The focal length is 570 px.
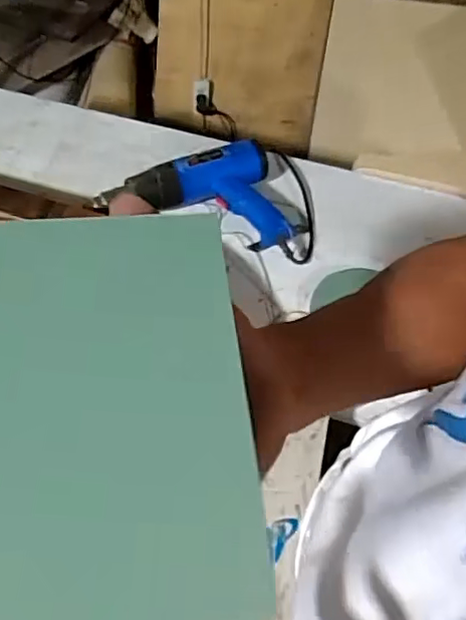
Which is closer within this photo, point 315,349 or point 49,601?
point 49,601

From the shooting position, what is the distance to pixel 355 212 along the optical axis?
0.89m

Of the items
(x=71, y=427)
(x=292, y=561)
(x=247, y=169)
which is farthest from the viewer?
(x=247, y=169)

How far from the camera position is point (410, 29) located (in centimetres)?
167.5

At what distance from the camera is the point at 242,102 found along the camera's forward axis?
6.428 feet

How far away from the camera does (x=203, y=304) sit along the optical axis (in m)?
0.25

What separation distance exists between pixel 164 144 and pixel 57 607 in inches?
32.48

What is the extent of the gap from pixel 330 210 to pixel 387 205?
96 mm

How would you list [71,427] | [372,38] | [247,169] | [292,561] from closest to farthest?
[71,427] → [292,561] → [247,169] → [372,38]

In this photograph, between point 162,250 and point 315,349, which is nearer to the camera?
point 162,250

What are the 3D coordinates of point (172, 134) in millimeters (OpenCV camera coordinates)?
(-105, -302, 945)

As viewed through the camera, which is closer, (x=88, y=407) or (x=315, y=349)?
(x=88, y=407)

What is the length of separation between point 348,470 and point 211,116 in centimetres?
168.0

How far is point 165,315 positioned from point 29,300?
56 mm

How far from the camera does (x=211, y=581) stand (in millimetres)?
224

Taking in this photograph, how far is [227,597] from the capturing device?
0.22m

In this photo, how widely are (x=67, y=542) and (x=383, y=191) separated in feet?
2.67

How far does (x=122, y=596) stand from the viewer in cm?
22.1

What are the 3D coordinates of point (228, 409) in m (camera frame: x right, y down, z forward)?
(-0.002, 0.039, 0.248)

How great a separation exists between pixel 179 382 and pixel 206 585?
0.07 metres

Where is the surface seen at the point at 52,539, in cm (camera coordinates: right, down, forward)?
(-6.6, 8.1, 22.7)

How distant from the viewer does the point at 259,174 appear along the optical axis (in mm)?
858

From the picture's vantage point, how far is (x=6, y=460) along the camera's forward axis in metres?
0.23
